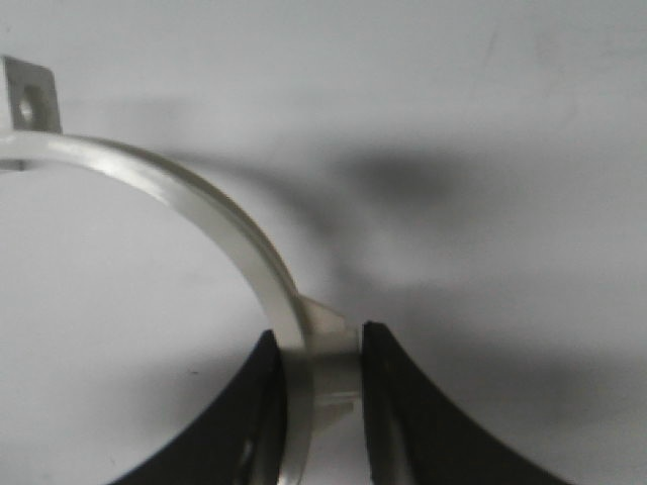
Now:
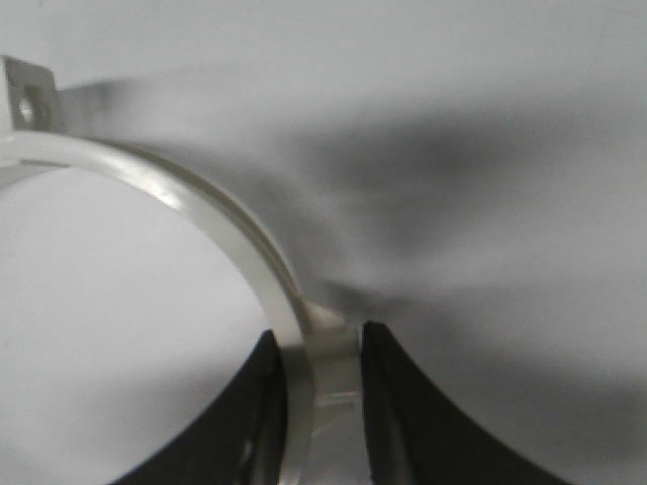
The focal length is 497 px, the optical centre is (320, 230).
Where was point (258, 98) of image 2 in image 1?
[182, 125]
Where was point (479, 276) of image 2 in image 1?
[357, 282]
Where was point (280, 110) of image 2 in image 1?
[200, 137]
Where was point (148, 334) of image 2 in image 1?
[74, 319]
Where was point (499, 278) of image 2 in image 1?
[373, 285]
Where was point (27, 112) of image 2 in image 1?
moved
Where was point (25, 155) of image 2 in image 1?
moved
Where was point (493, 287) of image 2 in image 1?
[367, 292]
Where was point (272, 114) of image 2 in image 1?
[193, 139]
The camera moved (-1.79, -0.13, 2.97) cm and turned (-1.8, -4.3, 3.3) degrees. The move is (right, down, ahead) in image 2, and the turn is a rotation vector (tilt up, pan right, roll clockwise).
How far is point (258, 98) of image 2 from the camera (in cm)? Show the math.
Match in image 1: (182, 125)
Lens distortion: small
Without the rotation = (182, 125) rotated by (1.8, 4.3, -3.3) degrees = (214, 118)
Parallax in x = 214 - 258 = -44 px
Pixels from centre = 214 - 320 = -106 px
Depth = (focal length * move right - pixels from centre * move ahead) / parallax = (497 * (-1.79) - (-106) * 2.97) / (-44) = (-889.63 - (-314.82)) / (-44) = -574.81 / (-44) = 13.1 cm
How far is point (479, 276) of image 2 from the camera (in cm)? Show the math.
Match in image 1: (357, 282)
Lens distortion: small
Without the rotation = (357, 282) rotated by (1.8, 4.3, -3.3) degrees = (397, 263)
Parallax in x = 397 - 479 = -82 px
Pixels from centre = 397 - 320 = 77 px
Depth = (focal length * move right - pixels from centre * move ahead) / parallax = (497 * (-1.79) - 77 * 2.97) / (-82) = (-889.63 - 228.69) / (-82) = -1118.32 / (-82) = 13.6 cm
